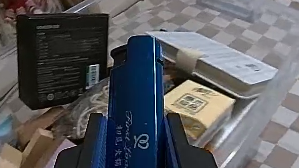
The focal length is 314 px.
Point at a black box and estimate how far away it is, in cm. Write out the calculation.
Position in the image: (62, 62)
Opposite edges: (62, 12), (64, 104)
Span in pixels = sqrt((64 - 62)^2 + (104 - 12)^2) = 92 px
Physical span: about 10.2 cm
Distance from the camera = focal length * physical span / span in pixels = 314 * 10.2 / 92 = 34.8 cm
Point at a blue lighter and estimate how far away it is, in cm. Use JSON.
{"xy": [134, 131], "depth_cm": 10.8}
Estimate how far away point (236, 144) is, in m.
0.208
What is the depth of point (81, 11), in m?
0.388
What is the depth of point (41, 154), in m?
0.312
